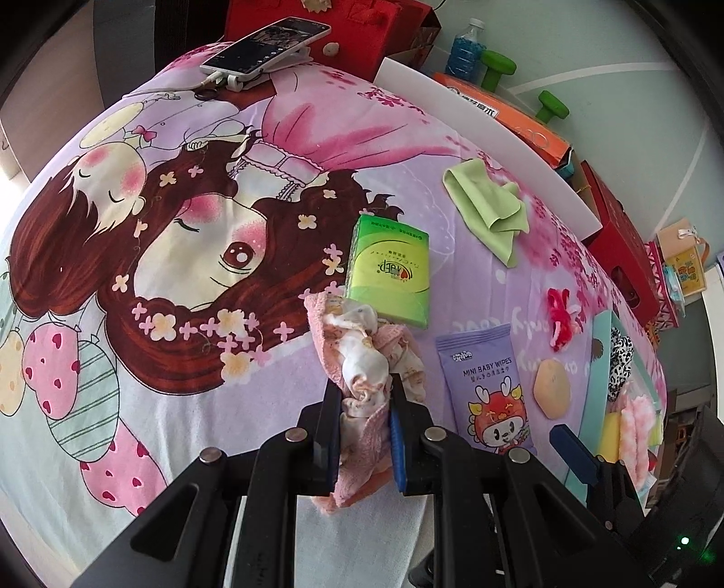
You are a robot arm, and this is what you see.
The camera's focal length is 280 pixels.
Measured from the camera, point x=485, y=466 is 6.7 cm away.
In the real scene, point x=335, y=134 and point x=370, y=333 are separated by 18.6 cm, point to point.
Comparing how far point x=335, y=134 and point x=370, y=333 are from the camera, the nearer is point x=370, y=333.
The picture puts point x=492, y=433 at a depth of 14.4 cm.
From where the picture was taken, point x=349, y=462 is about 9.5 cm away.
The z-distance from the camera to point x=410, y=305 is 14.5 cm.
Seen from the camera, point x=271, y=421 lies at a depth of 12.4 cm.
